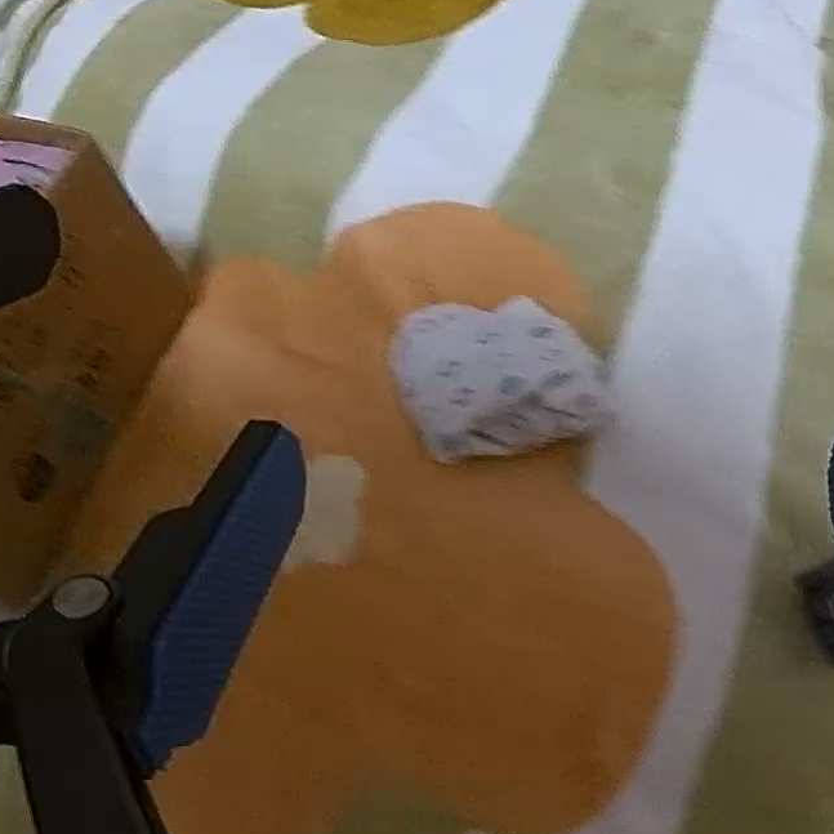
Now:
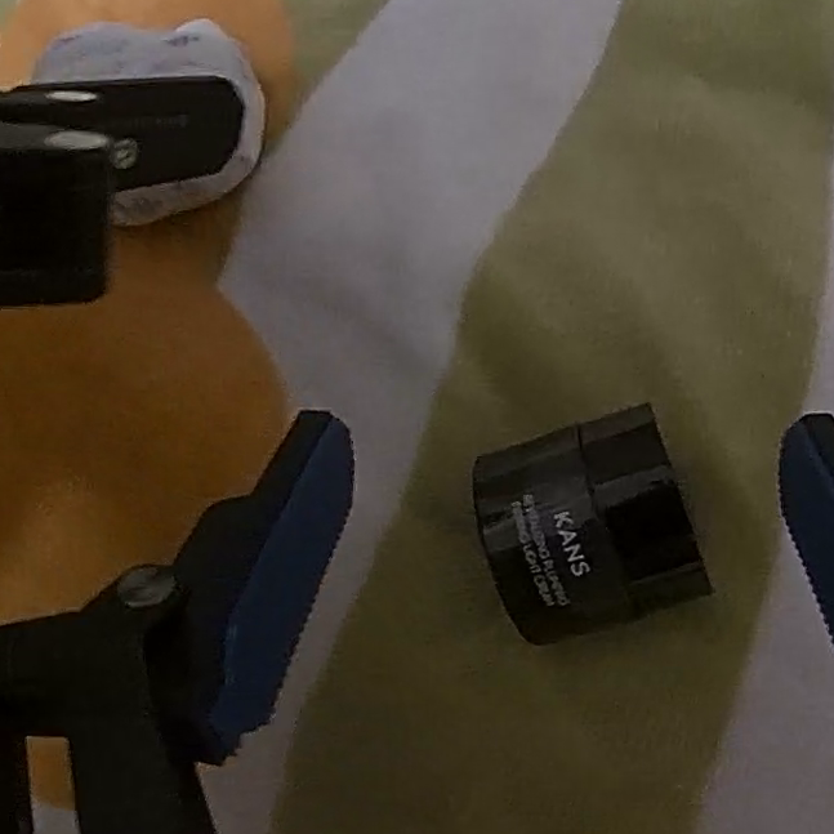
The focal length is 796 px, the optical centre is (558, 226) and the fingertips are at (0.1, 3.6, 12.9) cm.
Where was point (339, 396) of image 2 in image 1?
[695, 554]
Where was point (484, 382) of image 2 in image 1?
[781, 531]
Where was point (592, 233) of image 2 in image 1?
[815, 427]
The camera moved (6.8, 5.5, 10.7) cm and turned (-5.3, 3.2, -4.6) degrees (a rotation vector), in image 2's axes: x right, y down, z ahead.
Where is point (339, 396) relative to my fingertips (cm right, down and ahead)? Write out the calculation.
In image 1: (695, 554)
Lens distortion: too large to triangulate
Depth by eye: about 15.1 cm
Right of the camera: about -4.3 cm
Down from the camera: about 3.4 cm
Offset = (right, down, depth) - fingertips = (-4.3, 3.4, 15.1) - (0.1, 3.6, 12.9) = (-4.4, -0.2, 2.2) cm
If I closed now, would that point be between the fingertips? no
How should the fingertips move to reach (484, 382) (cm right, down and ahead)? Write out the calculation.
In image 1: (781, 531)
Lens distortion: too large to triangulate
Depth by eye: about 15.2 cm
Right of the camera = (x - centre x) * depth / focal length = (484 - 558) * 15.2 / 796 = -1.4 cm
Down from the camera = (y - centre y) * depth / focal length = (382 - 226) * 15.2 / 796 = 3.0 cm
Offset = (right, down, depth) - fingertips = (-1.4, 3.0, 15.2) - (0.1, 3.6, 12.9) = (-1.5, -0.6, 2.3) cm
If I closed now, would that point be between the fingertips? no
